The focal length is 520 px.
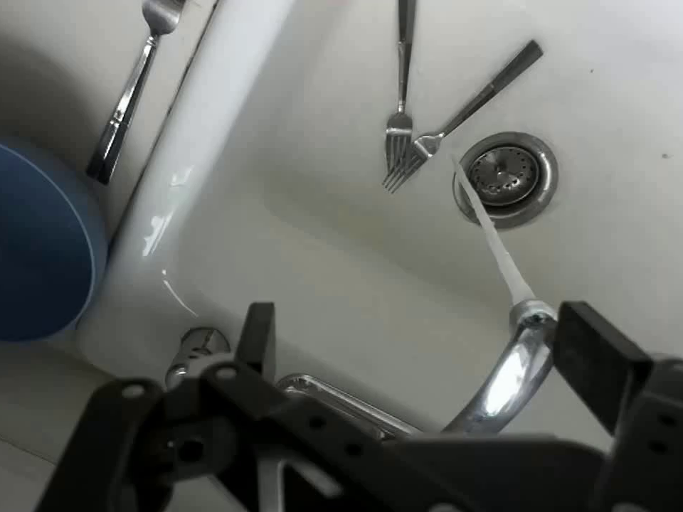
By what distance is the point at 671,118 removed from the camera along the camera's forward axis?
1.859ft

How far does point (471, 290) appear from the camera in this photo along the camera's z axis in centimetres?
64.9

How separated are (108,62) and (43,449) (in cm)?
31.9

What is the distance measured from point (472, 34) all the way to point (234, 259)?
333mm

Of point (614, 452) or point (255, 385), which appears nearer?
point (614, 452)

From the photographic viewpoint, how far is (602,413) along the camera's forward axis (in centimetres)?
13.7

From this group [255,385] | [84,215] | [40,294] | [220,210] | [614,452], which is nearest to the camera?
[614,452]

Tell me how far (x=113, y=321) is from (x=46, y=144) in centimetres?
16.2

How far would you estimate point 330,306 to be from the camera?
0.58m

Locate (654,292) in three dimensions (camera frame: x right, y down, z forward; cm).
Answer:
(38.0, 4.5, 65.5)

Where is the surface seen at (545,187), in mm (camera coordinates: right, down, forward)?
(232, -78, 608)

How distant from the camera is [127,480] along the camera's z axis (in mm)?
85

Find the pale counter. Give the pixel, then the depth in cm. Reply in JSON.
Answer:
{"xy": [53, 50], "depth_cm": 37.3}

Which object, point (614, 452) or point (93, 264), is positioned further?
point (93, 264)

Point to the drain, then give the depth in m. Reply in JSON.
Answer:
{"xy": [504, 178], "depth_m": 0.607}

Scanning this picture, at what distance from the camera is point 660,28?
0.53 m

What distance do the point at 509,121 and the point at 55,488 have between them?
1.882 feet

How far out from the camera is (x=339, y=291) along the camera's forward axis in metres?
0.60

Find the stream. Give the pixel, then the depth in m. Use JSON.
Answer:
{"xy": [495, 238], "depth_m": 0.374}

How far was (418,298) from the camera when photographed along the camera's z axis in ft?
2.10
